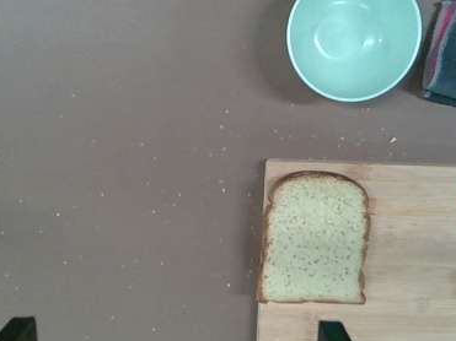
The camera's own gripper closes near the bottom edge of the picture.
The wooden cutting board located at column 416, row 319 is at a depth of 0.520 m.
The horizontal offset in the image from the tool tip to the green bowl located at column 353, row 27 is 0.149 m right.
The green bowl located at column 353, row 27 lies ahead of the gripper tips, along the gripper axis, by 0.312 m.
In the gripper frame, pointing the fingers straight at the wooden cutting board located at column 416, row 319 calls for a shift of 0.237 m right and 0.158 m down.
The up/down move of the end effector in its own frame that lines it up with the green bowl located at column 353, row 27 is 0.152 m up.
